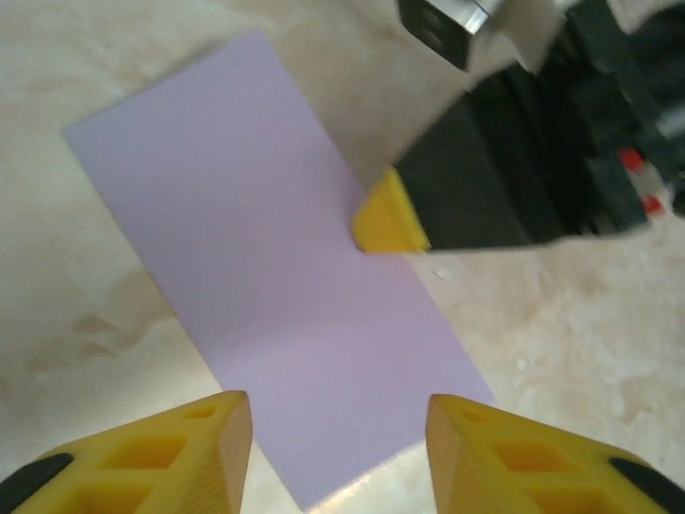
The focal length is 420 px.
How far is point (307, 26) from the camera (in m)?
0.240
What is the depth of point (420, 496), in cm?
20.5
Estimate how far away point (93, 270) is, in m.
0.173
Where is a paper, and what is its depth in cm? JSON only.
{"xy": [217, 170], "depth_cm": 20.2}
